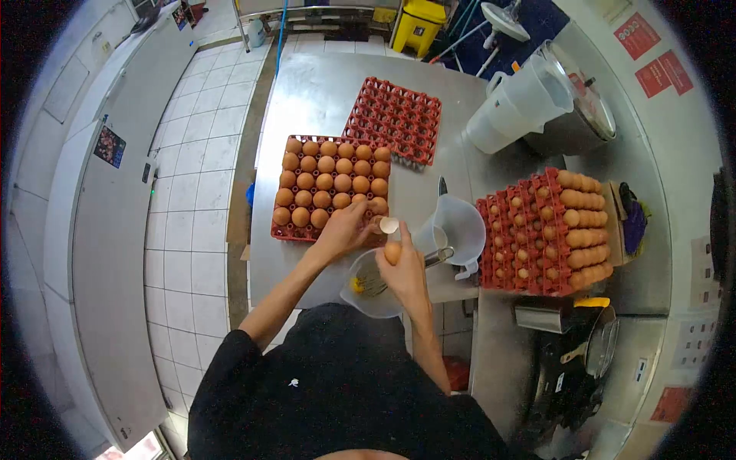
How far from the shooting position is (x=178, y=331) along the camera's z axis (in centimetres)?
115.5

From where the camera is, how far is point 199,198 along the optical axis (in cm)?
130.3

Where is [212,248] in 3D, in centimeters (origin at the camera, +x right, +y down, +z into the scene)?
(-100.9, 12.8, 127.7)

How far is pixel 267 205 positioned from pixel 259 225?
0.193 feet

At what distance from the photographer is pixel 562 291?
0.371 m

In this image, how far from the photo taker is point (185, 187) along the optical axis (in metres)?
1.299

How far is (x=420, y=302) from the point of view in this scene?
368 millimetres

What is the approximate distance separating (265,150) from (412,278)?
561 mm

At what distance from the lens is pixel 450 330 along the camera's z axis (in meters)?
1.419

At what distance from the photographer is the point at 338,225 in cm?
44.4

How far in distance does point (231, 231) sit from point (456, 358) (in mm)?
1669

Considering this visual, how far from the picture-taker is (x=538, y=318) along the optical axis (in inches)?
21.50

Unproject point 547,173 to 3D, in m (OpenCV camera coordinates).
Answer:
(0.394, -0.121, 0.403)

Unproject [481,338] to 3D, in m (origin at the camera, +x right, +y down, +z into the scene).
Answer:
(0.375, 0.366, 0.666)

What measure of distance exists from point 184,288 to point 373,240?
4.846 ft

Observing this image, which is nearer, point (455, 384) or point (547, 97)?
point (547, 97)

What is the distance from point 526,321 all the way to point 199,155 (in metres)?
2.088

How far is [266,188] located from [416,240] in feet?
1.506

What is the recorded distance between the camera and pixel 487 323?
67.2 cm
